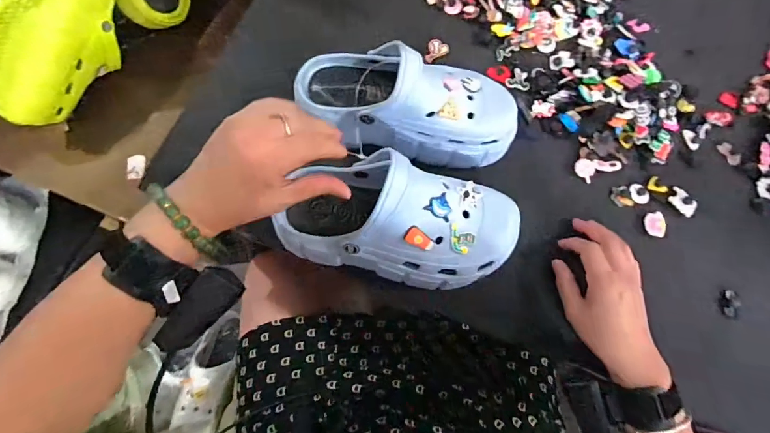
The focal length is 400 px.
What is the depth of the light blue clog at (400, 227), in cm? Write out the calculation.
Edges: (287, 177), (518, 234)
Real size ≈ 22.7 cm
Size in pixels = √((518 − 287)² + (234 − 177)²) = 238 px
Depth = focal length × real size ÷ size in pixels = 400 × 22.7 ÷ 238 = 38.2 cm
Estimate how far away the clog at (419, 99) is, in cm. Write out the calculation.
Edges: (294, 78), (517, 126)
Real size ≈ 24.4 cm
Size in pixels = √((517 − 294)² + (126 − 78)²) = 228 px
Depth = focal length × real size ÷ size in pixels = 400 × 24.4 ÷ 228 = 42.8 cm
